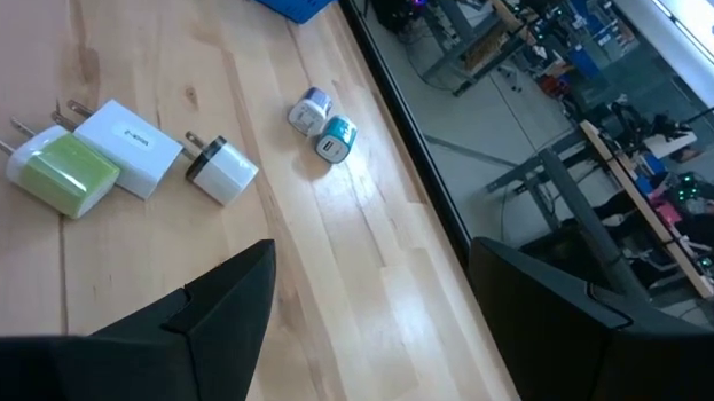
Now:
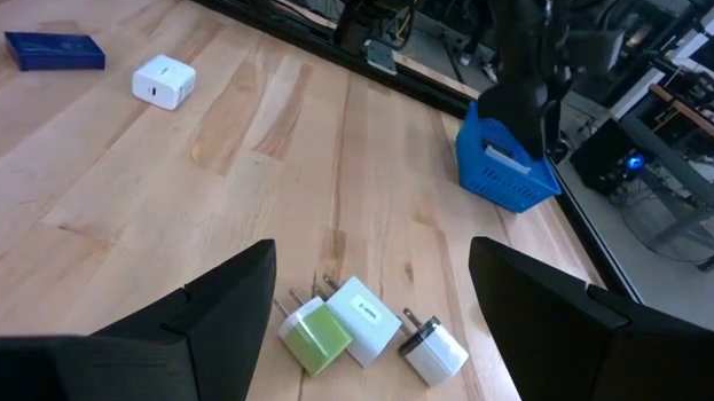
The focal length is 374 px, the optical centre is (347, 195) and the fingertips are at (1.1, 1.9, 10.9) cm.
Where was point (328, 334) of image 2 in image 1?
[83, 168]
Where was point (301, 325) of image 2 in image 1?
[39, 162]
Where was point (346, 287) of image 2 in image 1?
[102, 112]
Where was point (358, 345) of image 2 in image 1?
[130, 176]
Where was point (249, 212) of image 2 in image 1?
out of view
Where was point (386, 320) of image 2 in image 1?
[163, 145]
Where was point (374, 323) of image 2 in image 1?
[147, 150]
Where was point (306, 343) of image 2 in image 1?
[52, 181]
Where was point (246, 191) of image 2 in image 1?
out of view
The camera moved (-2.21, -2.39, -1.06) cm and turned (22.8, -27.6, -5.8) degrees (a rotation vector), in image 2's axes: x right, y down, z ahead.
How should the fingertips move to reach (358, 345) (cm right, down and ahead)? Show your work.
Match in image 1: (130, 176)
Lens distortion: small
With the camera's turn undone = (130, 176) rotated by (-22.8, 27.6, 5.8) degrees = (323, 313)
Disparity in x = 323 - 358 = -35 px
Pixels from centre = 323 - 347 = -24 px
Depth = (focal length · move right - pixels from centre · move ahead) / disparity = (374 · (-2.21) - (-24) · (-1.06)) / (-35) = (-826.54 - 25.44) / (-35) = -851.98 / (-35) = 24.3 cm
Right of the camera = (x - centre x) · depth / focal length = (358 - 347) · 24.3 / 374 = 0.7 cm
Down from the camera = (y - centre y) · depth / focal length = (345 - 195) · 24.3 / 374 = 9.7 cm
From the fingertips = (right, down, depth) - fingertips = (0.7, 9.7, 24.3) - (1.1, 1.9, 10.9) = (-0.4, 7.8, 13.4) cm
Would closing now pinch that exact spot? no
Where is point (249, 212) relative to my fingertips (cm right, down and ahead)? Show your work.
Match in image 1: out of view, so can't triangulate
Depth by eye ≈ 29.5 cm
Right of the camera = (x - centre x) · depth / focal length = (249 - 347) · 29.5 / 374 = -7.7 cm
Down from the camera = (y - centre y) · depth / focal length = (212 - 195) · 29.5 / 374 = 1.3 cm
From the fingertips = (right, down, depth) - fingertips = (-7.7, 1.3, 29.5) - (1.1, 1.9, 10.9) = (-8.8, -0.6, 18.6) cm
Would closing now pinch that exact spot? no
